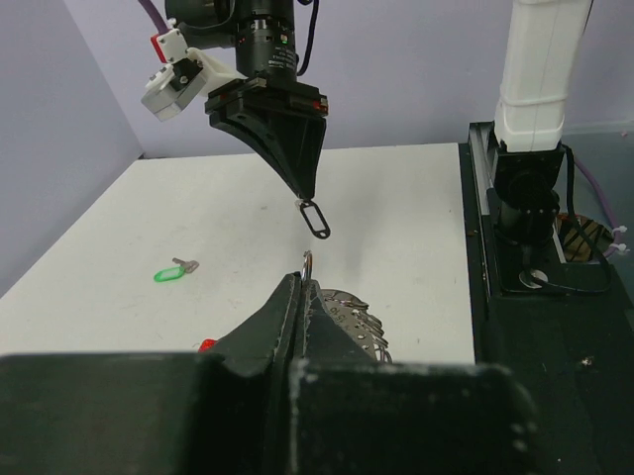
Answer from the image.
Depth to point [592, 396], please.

0.351 meters

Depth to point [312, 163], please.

0.391 meters

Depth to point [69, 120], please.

0.743 meters

